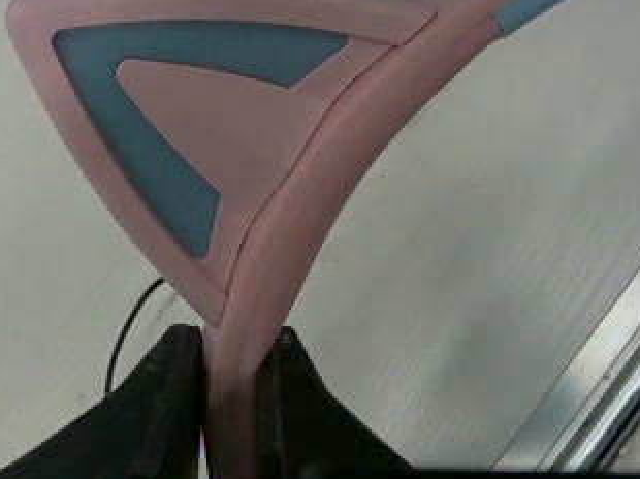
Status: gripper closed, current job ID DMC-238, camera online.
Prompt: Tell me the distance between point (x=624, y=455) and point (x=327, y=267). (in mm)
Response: around 153 millimetres

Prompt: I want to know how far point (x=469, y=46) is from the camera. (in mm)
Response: around 106 millimetres

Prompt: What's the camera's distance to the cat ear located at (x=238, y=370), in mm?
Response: around 120 millimetres

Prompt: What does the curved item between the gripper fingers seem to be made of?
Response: Probably plastic

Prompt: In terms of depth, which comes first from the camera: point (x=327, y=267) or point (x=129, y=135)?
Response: point (x=129, y=135)

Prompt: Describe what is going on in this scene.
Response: Two dark gripper fingers hold a curved pink object with a triangular, ear-like part that has a blue inset. Behind it is a pale surface with faint streaks, with a thin black cable on the left and a shiny rail at the lower right.

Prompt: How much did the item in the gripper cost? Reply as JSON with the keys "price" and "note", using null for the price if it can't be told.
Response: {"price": null, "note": "The photo does not show what the item cost."}

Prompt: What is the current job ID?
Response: The current job ID is DMC-238.

